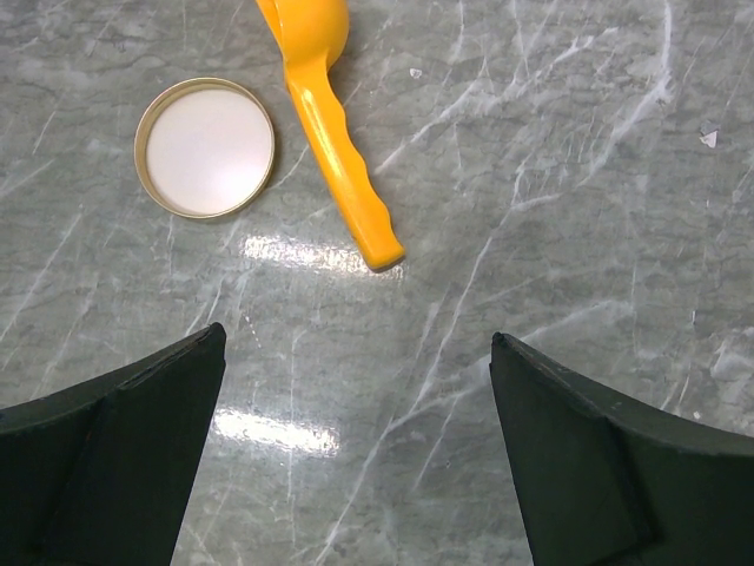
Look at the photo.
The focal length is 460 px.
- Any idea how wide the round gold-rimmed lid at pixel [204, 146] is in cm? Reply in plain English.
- Width-wise, the round gold-rimmed lid at pixel [204, 146] comes in at 8.7 cm.
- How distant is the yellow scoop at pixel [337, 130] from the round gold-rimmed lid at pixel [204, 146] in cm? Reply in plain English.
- A straight line from the round gold-rimmed lid at pixel [204, 146] to the yellow scoop at pixel [337, 130] would be 9.1 cm long.
